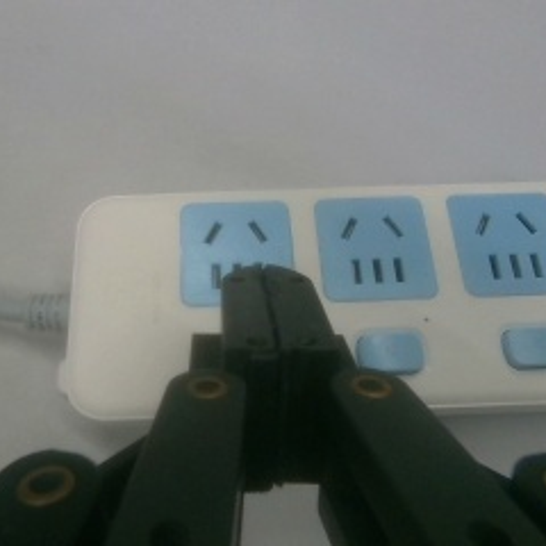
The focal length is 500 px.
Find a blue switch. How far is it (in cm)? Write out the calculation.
Pixel: (538, 346)
Edges: (536, 329), (539, 368)
Size in the image = sqrt((539 - 536)**2 + (368 - 329)**2) = 39 px
Real size ~ 1.1 cm
Distance from the camera = focal length * real size / size in the image = 500 * 1.1 / 39 = 14.1 cm
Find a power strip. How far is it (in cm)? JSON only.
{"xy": [465, 274], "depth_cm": 14.7}
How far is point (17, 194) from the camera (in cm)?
19.2
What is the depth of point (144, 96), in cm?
20.7
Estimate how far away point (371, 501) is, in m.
0.058
